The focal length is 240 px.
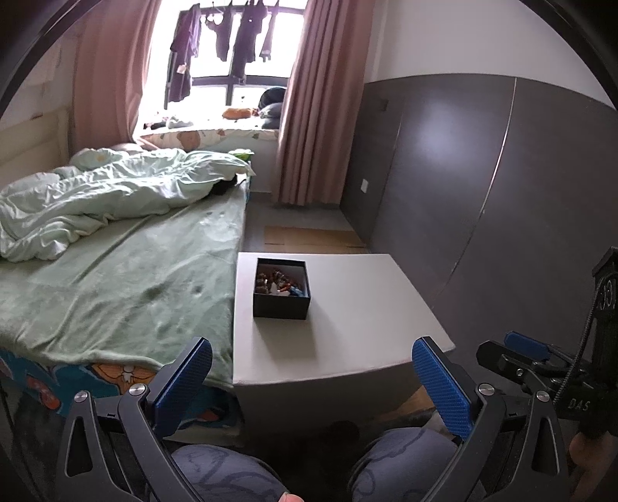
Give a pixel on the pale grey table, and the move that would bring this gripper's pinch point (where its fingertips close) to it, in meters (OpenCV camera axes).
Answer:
(347,316), offset (0.075, 0.063, 0.341)

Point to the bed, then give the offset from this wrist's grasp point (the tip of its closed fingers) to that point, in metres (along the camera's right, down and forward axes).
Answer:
(116, 293), offset (-0.425, 0.021, 0.258)

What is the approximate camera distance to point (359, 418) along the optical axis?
57.7cm

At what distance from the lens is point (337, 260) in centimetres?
63.4

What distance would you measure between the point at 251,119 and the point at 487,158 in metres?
2.169

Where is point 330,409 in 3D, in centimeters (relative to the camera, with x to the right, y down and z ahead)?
(4.2, 30.9, 45.4)

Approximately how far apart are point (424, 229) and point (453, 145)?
1.365 feet

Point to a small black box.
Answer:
(281, 288)

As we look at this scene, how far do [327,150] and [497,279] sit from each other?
1.545m

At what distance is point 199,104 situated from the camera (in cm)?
200.2

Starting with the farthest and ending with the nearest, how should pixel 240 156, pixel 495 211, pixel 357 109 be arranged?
1. pixel 357 109
2. pixel 240 156
3. pixel 495 211

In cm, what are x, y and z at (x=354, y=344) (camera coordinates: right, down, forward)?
(7.9, 13.8, 41.3)

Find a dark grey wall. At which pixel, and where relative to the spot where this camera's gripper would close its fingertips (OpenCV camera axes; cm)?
(483, 186), offset (61.3, -32.6, 51.4)

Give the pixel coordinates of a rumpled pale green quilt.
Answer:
(108, 194)

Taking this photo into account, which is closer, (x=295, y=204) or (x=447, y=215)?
(x=447, y=215)

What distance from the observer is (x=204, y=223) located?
27.43 inches

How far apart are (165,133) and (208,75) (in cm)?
114.6

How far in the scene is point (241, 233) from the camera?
728mm

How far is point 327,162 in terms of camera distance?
1.776 meters

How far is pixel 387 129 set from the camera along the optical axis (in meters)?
1.248

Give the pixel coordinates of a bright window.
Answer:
[228,58]

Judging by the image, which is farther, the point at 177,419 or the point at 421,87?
the point at 421,87

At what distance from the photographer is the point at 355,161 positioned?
1723 millimetres
